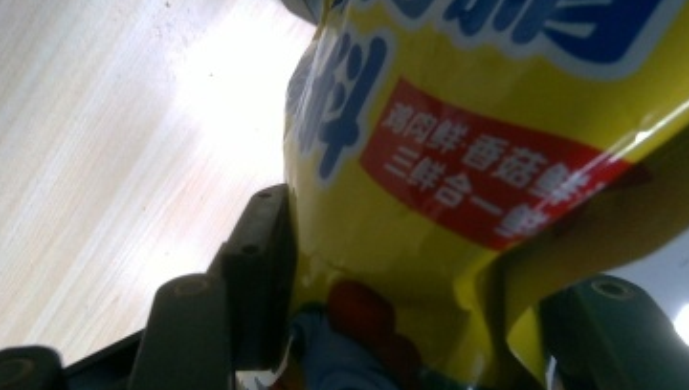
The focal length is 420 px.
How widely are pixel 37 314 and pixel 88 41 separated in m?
0.171

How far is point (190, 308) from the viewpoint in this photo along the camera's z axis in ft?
0.220

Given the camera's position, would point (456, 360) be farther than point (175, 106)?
No

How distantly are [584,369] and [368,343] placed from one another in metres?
0.035

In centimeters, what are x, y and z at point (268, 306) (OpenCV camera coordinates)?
(-1.4, 2.1, 7.7)

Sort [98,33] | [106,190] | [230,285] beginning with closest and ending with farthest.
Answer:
[230,285], [98,33], [106,190]

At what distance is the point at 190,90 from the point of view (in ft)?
0.800

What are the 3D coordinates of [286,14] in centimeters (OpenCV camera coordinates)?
(-4.0, -12.5, 28.4)

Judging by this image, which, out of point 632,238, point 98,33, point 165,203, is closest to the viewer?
point 632,238

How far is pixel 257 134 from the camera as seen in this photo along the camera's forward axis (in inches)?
14.06

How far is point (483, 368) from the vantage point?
63 mm

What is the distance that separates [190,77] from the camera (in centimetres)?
23.7

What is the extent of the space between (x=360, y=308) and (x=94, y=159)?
19.5 cm

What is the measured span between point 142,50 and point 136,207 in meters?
0.113

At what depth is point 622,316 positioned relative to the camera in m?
0.067

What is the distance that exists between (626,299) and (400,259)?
0.042 metres

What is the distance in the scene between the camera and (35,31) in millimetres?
144

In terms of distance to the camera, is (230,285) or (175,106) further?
(175,106)

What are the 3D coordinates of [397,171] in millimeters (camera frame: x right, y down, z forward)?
(8, -3, 61)

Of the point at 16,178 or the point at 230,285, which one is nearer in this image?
the point at 230,285

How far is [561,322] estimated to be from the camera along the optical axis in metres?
0.072

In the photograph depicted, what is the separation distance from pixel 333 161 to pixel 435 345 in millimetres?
32

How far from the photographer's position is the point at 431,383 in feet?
0.208
